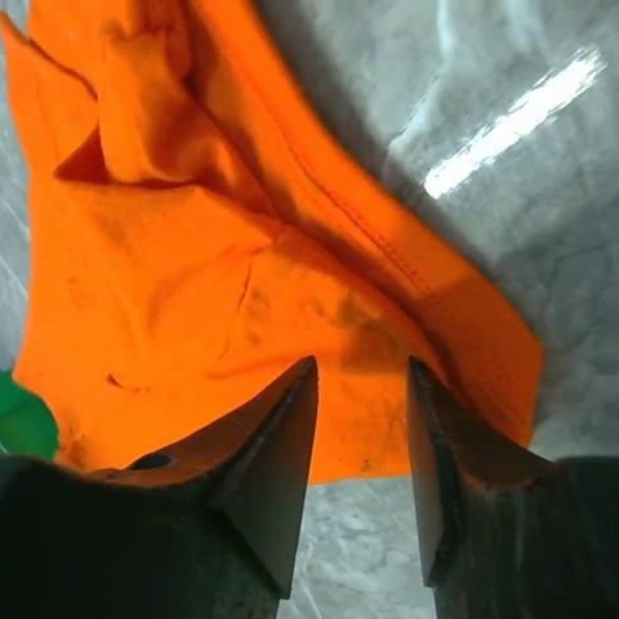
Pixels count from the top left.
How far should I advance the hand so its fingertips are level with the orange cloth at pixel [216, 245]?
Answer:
1.3 inches
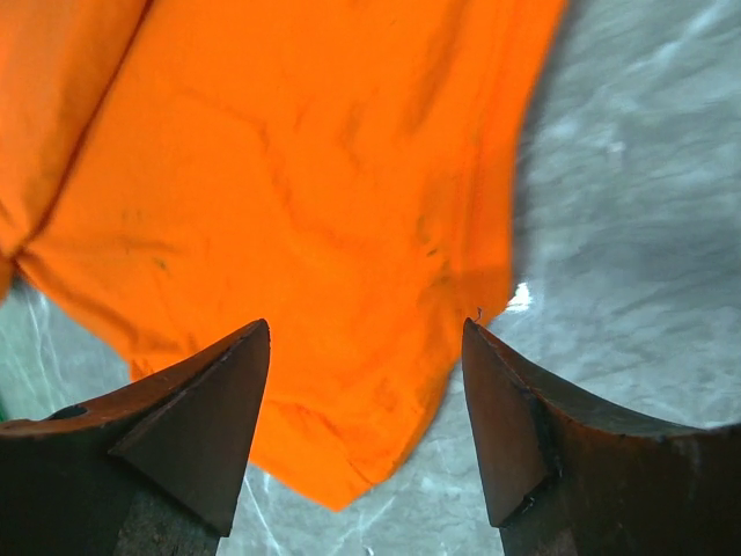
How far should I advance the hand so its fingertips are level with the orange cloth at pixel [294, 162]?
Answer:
3.8 inches
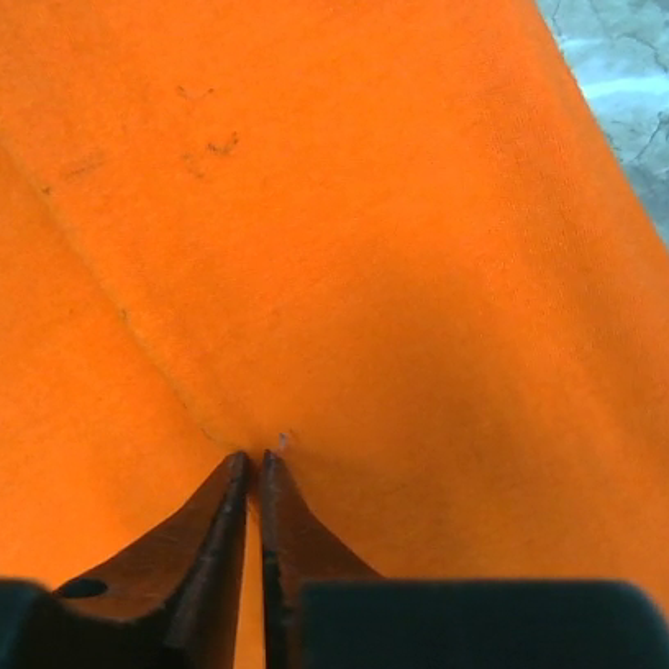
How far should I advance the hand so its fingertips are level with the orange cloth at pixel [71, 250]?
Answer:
1.2 inches
